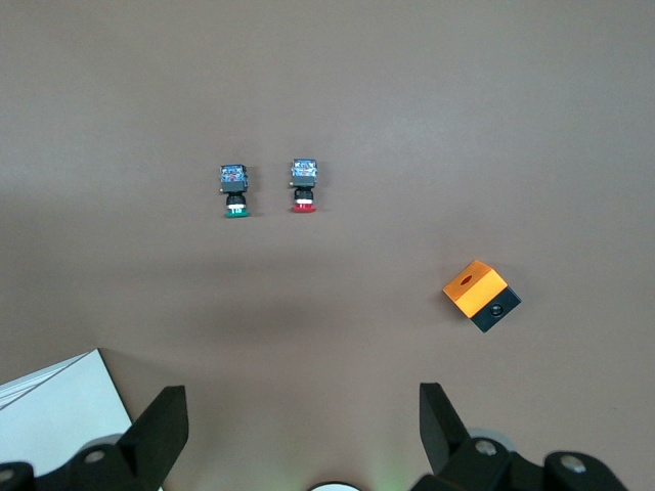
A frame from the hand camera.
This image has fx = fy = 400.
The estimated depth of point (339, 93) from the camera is 0.598 m.
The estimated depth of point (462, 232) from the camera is 0.624 m.
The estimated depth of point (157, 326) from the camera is 0.667 m.
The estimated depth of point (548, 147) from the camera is 0.598 m.
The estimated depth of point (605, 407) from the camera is 0.660 m.
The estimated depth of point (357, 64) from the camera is 0.590 m.
